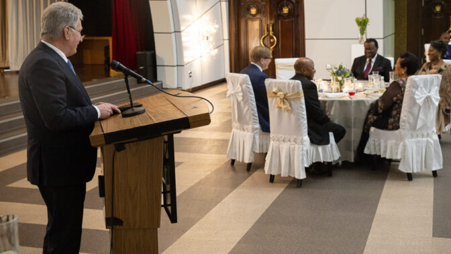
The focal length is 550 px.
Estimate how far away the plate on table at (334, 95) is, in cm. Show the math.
Edges: (323, 95), (346, 95)
Physical size across the line of sight: about 24.2 cm
Size in the image = 346 - 323 = 23 px
Depth = focal length * physical size / size in the image = 550 * 24.2 / 23 = 578.7 cm
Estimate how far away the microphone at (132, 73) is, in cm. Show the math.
Edges: (110, 62), (152, 84)
Physical size across the line of sight: about 21.5 cm
Size in the image = sqrt((152 - 110)^2 + (84 - 62)^2) = 47 px
Depth = focal length * physical size / size in the image = 550 * 21.5 / 47 = 251.6 cm
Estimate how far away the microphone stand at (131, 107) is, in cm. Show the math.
Edges: (124, 75), (144, 112)
Physical size across the line of sight: about 19.7 cm
Size in the image = sqrt((144 - 124)^2 + (112 - 75)^2) = 42 px
Depth = focal length * physical size / size in the image = 550 * 19.7 / 42 = 258.0 cm
